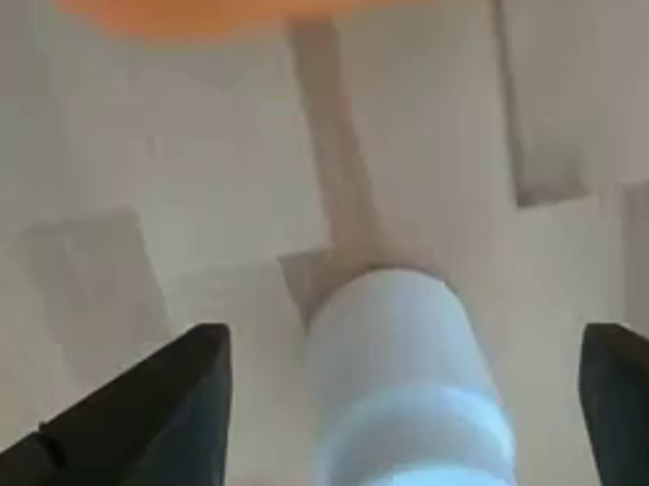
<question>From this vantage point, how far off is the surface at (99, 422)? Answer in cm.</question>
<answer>7.6</answer>
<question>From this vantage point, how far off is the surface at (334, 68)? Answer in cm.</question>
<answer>18.4</answer>
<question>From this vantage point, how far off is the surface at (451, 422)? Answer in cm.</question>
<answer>15.1</answer>
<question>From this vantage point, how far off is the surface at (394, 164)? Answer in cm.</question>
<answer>19.4</answer>
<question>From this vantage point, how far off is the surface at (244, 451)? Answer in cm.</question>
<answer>22.7</answer>
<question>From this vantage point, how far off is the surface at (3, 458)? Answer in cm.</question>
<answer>6.9</answer>
